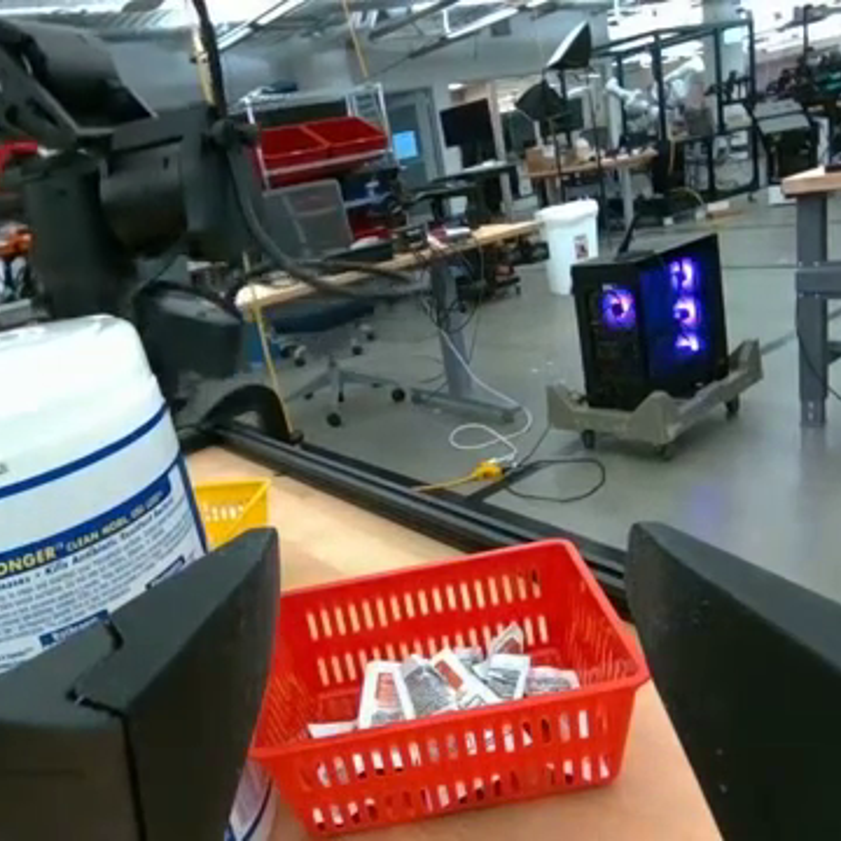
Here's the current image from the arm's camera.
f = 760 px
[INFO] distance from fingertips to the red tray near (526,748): 20cm
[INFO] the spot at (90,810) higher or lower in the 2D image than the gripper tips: lower
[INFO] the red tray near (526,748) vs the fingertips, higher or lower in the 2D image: lower
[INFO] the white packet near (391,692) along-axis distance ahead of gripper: 18cm
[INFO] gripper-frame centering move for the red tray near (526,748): right 5cm and down 16cm
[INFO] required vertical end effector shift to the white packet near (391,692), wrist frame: down 17cm
